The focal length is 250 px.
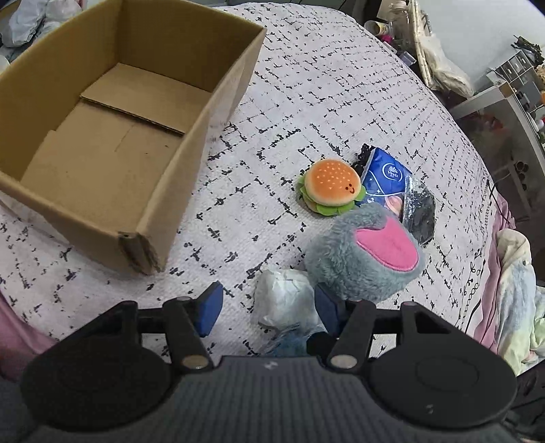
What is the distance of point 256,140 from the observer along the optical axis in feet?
0.774

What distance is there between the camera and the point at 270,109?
0.844 feet

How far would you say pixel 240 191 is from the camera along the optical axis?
8.28 inches

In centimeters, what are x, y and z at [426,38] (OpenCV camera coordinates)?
(52.5, -63.3, 54.7)

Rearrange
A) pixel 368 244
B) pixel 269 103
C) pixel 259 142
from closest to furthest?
pixel 368 244 → pixel 259 142 → pixel 269 103

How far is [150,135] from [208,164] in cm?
5.8

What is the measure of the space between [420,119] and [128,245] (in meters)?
0.524

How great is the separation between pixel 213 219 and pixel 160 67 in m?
0.170

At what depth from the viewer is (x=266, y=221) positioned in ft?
0.676

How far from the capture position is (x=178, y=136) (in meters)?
0.200

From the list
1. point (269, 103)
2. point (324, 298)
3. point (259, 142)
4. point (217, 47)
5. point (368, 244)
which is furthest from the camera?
point (269, 103)

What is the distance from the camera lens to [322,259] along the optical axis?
160 millimetres

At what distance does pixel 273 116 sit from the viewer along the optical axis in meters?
0.256

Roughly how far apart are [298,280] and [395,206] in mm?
130

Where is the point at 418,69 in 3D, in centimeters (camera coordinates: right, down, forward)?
(48.3, -51.1, 60.0)

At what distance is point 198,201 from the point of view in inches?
7.61

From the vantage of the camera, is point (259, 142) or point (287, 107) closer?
point (259, 142)

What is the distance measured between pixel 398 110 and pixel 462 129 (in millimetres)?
666

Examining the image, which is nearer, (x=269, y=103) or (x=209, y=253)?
(x=209, y=253)

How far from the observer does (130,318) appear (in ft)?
0.249

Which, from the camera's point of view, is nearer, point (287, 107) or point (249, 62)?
point (249, 62)

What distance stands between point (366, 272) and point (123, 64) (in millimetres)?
299

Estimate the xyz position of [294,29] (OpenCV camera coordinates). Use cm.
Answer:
(4.4, -34.9, 34.7)
